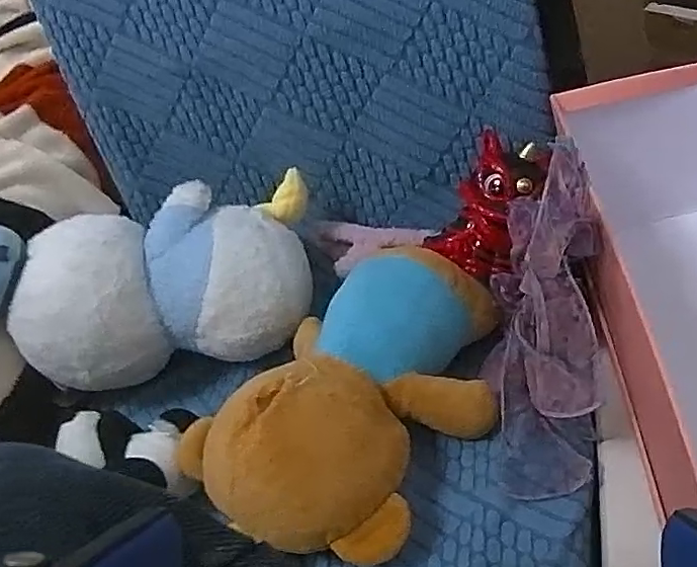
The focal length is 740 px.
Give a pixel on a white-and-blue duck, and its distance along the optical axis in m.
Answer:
(137, 298), 0.459 m

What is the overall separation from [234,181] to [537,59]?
0.240 metres

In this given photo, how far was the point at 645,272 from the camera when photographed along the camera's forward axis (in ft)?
1.483

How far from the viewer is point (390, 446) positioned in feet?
1.204

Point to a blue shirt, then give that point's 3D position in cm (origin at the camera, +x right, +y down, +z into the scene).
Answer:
(394,315), at (2.4, 1.7, 40.4)

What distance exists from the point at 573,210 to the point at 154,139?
32.5 cm

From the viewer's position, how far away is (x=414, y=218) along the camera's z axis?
527mm

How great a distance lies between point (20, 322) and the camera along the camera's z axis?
45.0 centimetres

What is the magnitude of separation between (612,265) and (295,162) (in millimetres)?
267

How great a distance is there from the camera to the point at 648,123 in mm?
428

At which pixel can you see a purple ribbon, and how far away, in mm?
(550, 319), 354 mm

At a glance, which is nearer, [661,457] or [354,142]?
[661,457]

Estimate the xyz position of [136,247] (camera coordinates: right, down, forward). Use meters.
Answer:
(-0.135, -0.024, 0.466)

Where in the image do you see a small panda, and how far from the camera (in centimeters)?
[115,438], 43.1 centimeters

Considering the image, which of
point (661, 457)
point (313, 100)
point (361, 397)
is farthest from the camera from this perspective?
point (313, 100)

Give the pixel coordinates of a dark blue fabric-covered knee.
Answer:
(5, 509)

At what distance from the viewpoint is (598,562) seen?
1.124 ft

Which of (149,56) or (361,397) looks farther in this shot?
(149,56)

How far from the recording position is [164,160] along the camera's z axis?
54.8cm

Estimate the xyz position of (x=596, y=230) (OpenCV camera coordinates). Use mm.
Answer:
(114, -26, 336)

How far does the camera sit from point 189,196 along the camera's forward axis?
47.4 cm
